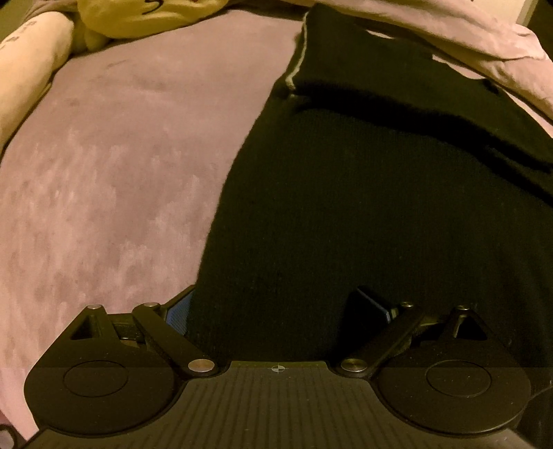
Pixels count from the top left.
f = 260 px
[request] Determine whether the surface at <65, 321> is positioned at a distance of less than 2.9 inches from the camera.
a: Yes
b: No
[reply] b
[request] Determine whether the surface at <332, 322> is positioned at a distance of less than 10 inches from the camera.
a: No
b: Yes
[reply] b
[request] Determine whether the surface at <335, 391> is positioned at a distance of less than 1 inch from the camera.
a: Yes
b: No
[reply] b
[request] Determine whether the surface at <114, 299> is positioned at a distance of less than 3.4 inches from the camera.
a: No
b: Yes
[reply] a
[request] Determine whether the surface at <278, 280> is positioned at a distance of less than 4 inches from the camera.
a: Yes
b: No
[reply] b
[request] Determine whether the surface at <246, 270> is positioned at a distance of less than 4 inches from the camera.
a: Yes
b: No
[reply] b
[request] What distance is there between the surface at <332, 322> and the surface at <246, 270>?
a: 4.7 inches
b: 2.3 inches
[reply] b
